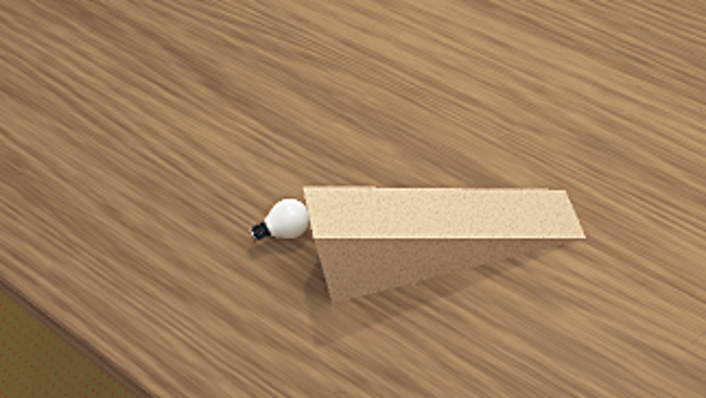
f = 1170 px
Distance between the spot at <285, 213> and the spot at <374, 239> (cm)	8.8
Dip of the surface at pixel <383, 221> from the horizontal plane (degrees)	20
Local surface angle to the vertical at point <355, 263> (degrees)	0
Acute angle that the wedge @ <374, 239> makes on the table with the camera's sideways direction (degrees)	10
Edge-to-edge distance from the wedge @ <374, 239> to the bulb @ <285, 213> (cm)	1.6
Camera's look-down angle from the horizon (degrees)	46
